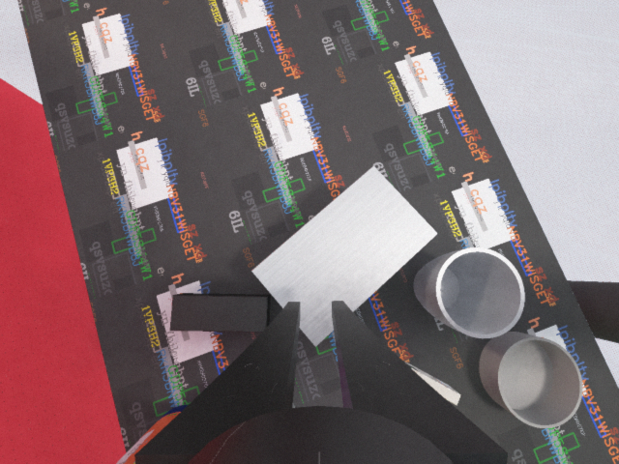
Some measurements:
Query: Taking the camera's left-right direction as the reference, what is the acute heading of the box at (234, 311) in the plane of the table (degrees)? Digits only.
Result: 1
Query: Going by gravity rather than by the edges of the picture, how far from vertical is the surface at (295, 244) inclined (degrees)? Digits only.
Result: 90
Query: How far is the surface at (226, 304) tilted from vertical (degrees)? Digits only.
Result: 90
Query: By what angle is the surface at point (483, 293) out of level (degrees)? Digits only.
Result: 81
